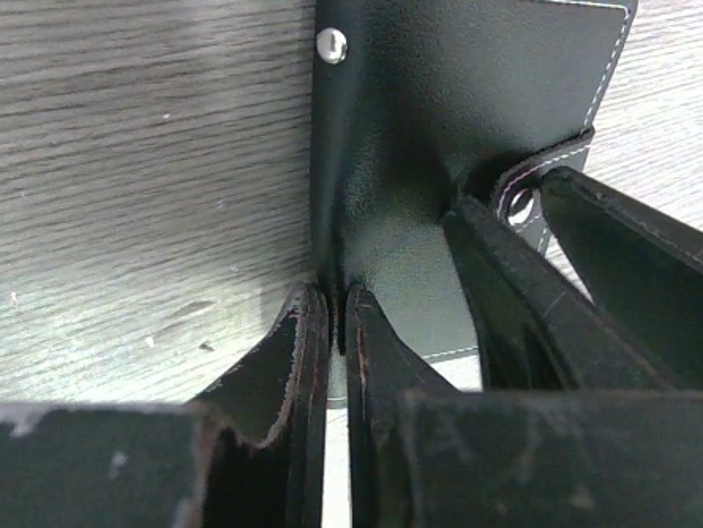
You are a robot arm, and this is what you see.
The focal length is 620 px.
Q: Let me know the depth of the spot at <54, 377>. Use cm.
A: 13 centimetres.
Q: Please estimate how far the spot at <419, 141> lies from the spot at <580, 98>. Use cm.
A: 5 centimetres.
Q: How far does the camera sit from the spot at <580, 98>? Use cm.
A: 15 centimetres.
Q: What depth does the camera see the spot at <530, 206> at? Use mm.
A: 160 millimetres.
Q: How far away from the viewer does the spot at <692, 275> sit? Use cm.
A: 11 centimetres.
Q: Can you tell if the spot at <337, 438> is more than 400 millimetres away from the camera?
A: No.
